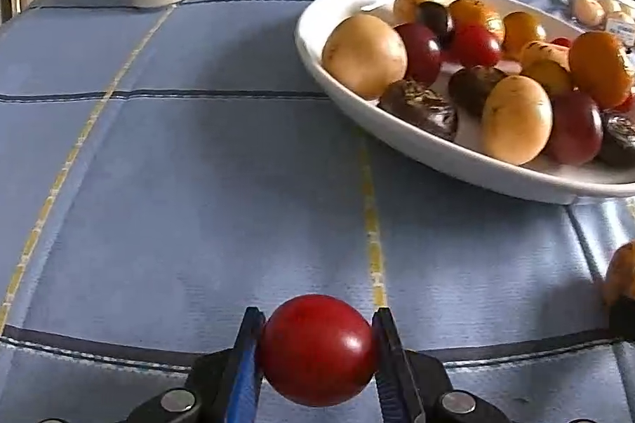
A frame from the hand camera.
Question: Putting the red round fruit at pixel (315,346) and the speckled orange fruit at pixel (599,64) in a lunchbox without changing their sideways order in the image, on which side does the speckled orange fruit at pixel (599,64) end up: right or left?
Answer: right

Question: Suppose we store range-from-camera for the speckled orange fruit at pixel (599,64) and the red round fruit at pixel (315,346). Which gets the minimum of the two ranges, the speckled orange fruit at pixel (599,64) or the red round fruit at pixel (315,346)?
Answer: the red round fruit

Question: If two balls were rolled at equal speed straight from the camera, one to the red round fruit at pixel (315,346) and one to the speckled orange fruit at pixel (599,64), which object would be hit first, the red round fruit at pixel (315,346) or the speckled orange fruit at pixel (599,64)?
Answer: the red round fruit

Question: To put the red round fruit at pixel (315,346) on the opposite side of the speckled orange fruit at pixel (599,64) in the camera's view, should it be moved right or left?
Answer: right

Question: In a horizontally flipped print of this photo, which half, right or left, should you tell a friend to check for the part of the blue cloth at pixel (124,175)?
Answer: right

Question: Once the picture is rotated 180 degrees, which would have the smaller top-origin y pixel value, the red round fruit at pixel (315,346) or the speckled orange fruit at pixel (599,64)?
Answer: the red round fruit

